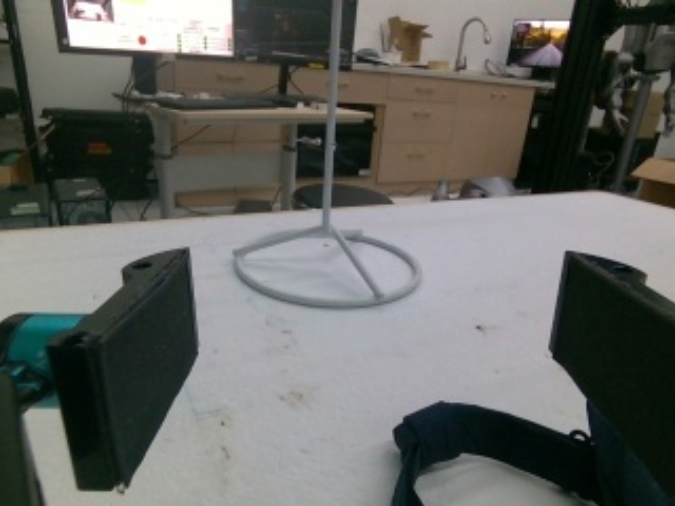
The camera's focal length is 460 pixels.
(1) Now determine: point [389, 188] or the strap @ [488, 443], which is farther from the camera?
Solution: It would be point [389, 188].
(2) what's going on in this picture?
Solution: a gripper's two black fingers are open over a white tabletop with a grey metal stand and a dark strap on it, and there are wooden cabinets, a sink tap and monitors in the room behind.
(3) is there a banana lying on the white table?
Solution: no, there's no banana on the table.
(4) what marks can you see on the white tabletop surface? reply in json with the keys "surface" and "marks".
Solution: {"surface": "white tabletop", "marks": "a few small brownish and dark smudges"}
